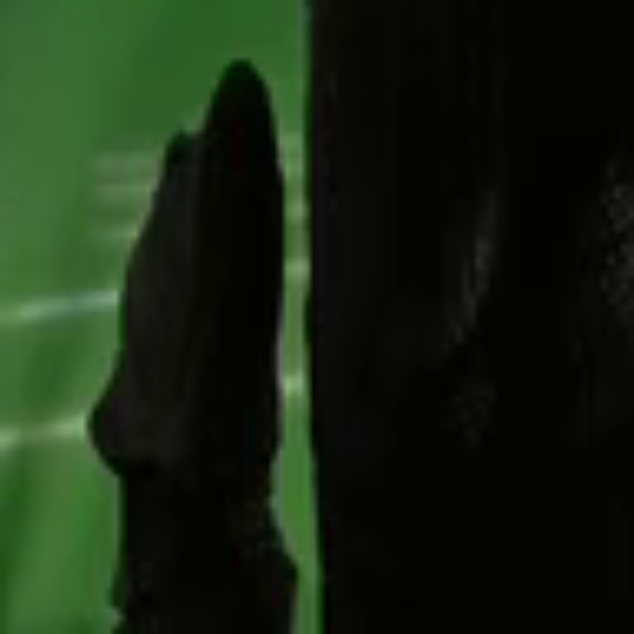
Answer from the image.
Find the depth of the surface at (x=69, y=439). 4.5 feet.
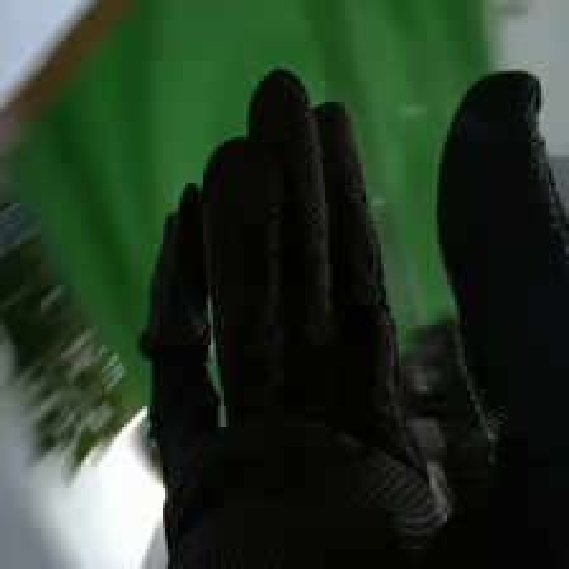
Find the depth of the surface at (x=110, y=77). 3.7 feet.
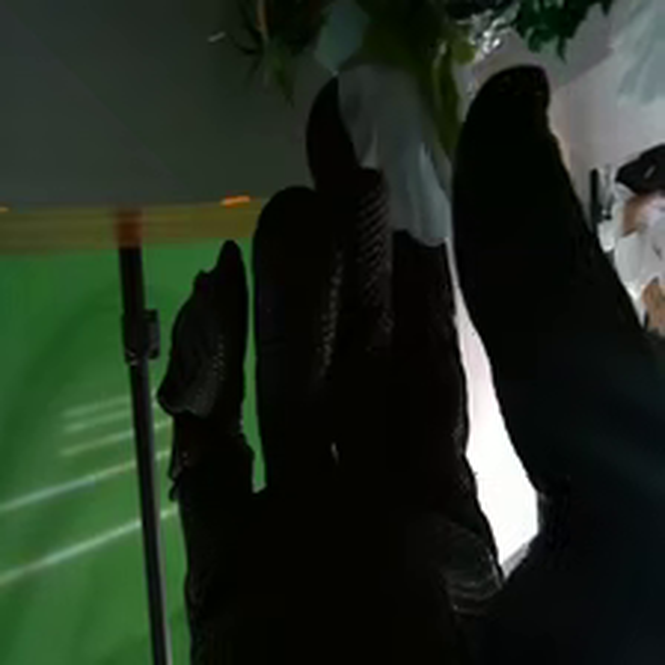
Find the depth of the surface at (x=161, y=280). 3.9 feet.
